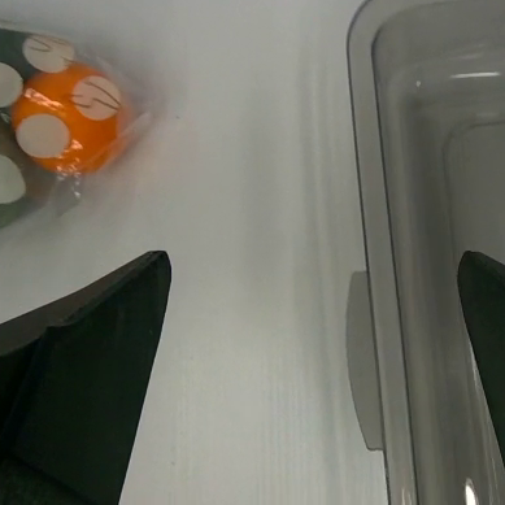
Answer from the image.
- Going 0.1 metres along the direction the fingers point: short of the orange at (69, 112) still? True or false?
= true
- The gripper needs to line up with the orange at (69, 112); what side-to-side move does that take? (in meters) Use signs: + is left.
= +0.159
